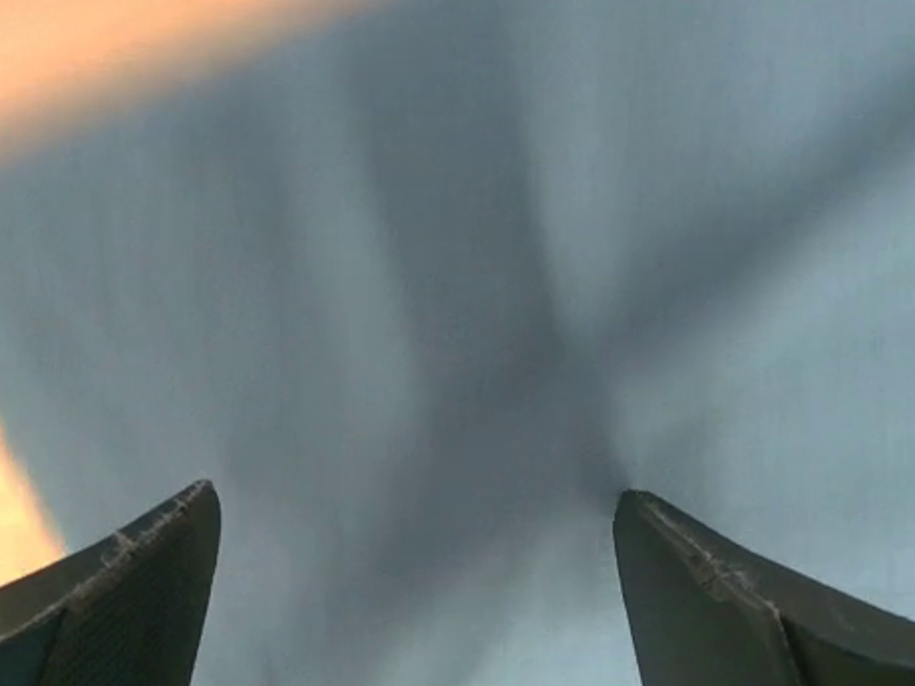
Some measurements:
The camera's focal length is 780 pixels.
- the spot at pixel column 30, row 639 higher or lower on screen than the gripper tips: lower
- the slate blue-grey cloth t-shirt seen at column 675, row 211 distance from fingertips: 0.071 m
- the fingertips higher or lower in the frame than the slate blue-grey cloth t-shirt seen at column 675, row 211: lower
